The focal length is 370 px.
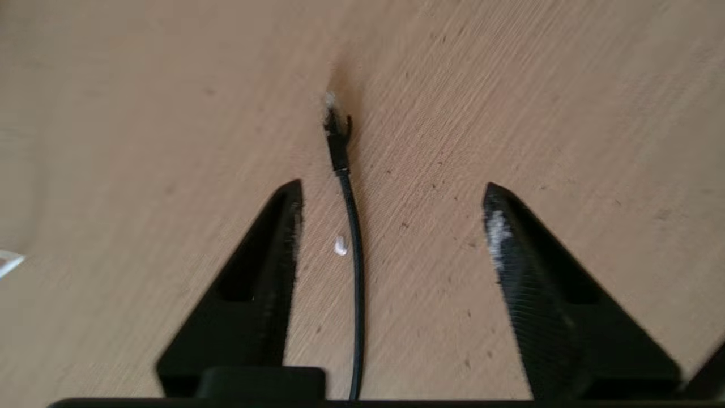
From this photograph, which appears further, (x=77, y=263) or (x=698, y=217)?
(x=77, y=263)

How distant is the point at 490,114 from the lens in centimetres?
19.6

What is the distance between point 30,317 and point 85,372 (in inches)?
2.04

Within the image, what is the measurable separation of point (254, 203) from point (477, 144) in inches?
5.14

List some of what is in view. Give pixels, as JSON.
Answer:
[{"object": "black ethernet cable", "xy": [357, 253]}]

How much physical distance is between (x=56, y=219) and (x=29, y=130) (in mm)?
58

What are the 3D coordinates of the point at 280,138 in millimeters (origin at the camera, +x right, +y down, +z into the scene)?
(-47, -40, 212)

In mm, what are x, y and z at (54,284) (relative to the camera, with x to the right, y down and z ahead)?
(-200, 50, 237)

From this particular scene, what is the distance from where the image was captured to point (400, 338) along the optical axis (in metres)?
0.211

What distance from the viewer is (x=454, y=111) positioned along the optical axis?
199 mm

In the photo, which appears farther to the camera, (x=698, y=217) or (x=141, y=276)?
(x=141, y=276)

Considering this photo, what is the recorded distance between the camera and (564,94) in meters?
0.190

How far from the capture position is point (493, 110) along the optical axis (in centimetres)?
19.6

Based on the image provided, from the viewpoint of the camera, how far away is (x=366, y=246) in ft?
0.689

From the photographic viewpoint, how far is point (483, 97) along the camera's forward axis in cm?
19.6

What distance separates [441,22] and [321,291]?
16.4 cm

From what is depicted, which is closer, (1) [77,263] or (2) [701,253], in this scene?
(2) [701,253]

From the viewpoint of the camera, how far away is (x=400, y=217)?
0.206m
